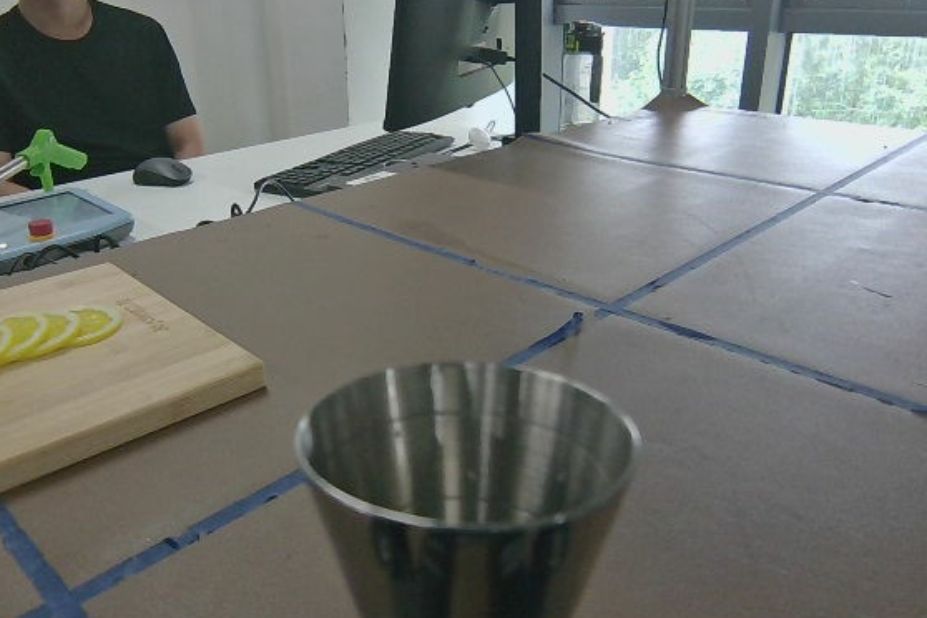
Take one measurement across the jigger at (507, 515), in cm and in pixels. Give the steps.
True span ~ 5.6 cm
Endpoints: (321, 515), (613, 515)
Span in the image = 613 - 321 = 292 px
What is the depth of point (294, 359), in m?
0.501
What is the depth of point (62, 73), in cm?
158.9
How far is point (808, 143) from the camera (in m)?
1.027
